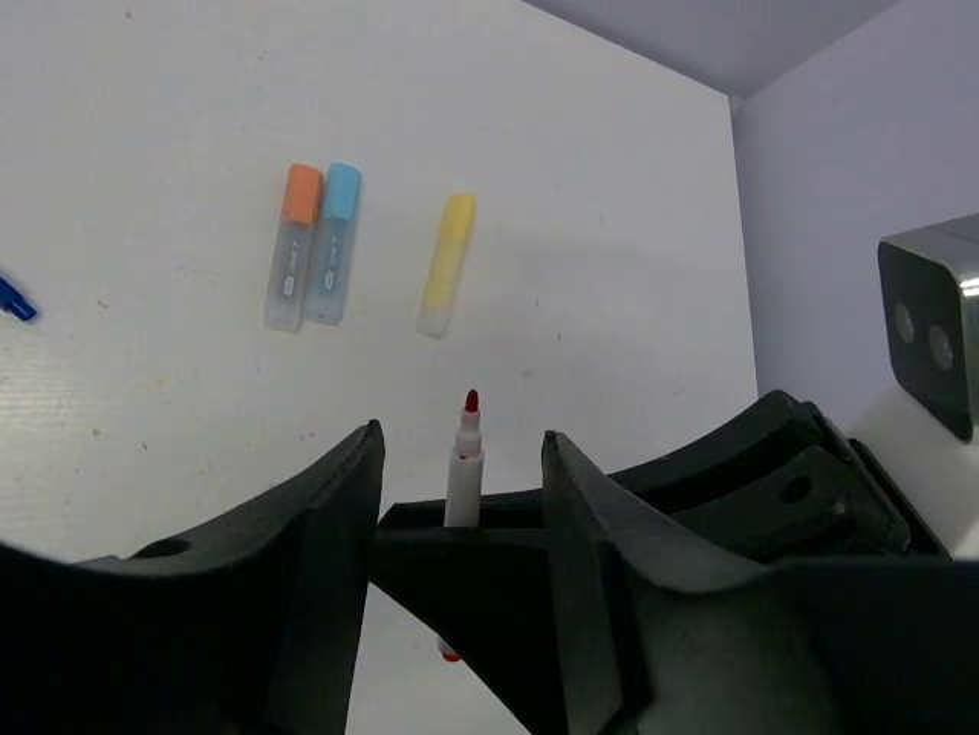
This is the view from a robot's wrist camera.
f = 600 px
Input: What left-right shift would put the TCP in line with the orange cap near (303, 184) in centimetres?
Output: Left: 13 centimetres.
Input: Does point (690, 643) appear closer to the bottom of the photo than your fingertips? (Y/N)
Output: Y.
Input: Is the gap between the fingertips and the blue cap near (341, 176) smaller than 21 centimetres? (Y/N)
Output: N.
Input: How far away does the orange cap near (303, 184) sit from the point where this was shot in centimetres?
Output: Roughly 41 centimetres.
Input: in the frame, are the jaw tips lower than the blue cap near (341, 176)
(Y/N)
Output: Y.
